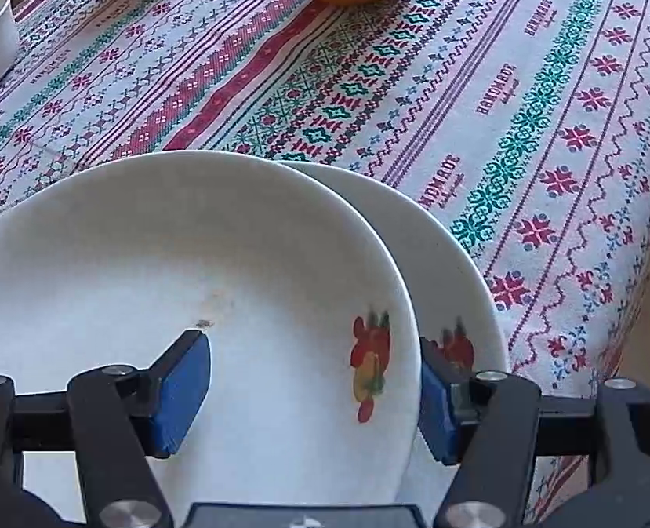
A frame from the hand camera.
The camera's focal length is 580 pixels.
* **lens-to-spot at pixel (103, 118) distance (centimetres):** 33.4
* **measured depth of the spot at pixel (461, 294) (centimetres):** 16.7
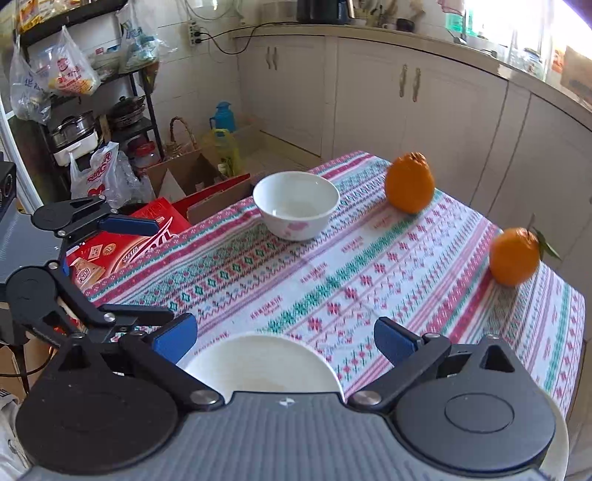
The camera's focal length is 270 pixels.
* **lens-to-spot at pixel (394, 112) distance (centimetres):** 96.6
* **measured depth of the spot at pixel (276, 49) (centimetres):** 121.9
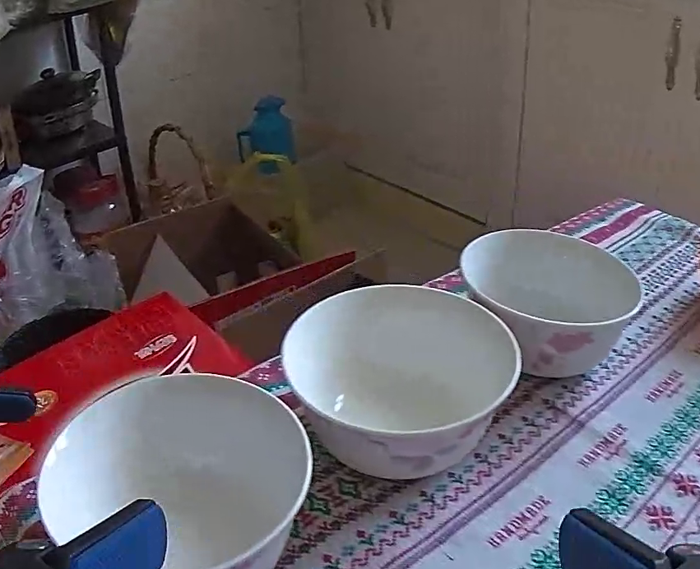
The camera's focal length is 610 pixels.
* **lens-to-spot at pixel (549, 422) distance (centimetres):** 31.2
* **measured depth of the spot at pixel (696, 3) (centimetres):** 88.9
